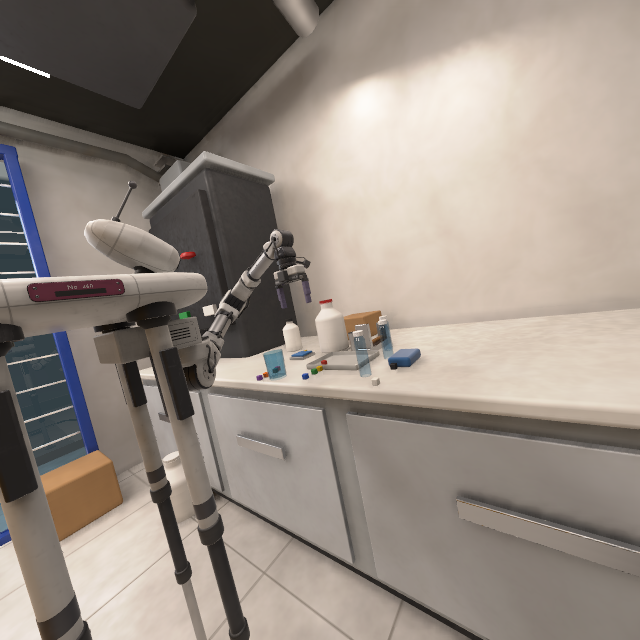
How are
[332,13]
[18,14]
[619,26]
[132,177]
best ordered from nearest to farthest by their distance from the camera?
[619,26] → [18,14] → [332,13] → [132,177]

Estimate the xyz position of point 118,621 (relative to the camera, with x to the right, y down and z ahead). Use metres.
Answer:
(-0.885, 1.324, 1.156)

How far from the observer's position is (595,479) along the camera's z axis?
582mm

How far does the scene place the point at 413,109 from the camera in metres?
1.628

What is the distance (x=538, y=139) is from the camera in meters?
1.323

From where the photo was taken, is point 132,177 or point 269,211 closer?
point 269,211

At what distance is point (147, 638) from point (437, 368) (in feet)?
5.211

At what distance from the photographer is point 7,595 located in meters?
1.392

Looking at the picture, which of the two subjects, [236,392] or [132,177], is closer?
[236,392]

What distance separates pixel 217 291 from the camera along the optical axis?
6.091ft

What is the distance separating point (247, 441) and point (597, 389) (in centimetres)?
134.6

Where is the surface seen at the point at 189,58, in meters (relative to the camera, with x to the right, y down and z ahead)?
(-0.987, -1.977, 1.991)

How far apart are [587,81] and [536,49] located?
29.0cm

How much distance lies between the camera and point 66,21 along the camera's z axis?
4.685 feet

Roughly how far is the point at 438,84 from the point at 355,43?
699 mm

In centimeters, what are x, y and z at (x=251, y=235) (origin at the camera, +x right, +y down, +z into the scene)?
(-52.7, -65.0, 202.5)

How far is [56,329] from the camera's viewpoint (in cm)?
56.5

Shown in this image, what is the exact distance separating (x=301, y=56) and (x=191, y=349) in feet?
8.032

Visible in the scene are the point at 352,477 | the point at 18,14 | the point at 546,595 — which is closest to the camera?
the point at 546,595

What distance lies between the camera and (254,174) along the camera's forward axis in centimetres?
205.3

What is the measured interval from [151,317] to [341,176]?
6.095 feet

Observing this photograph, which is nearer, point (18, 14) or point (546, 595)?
point (546, 595)

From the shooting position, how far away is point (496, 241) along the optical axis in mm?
1500
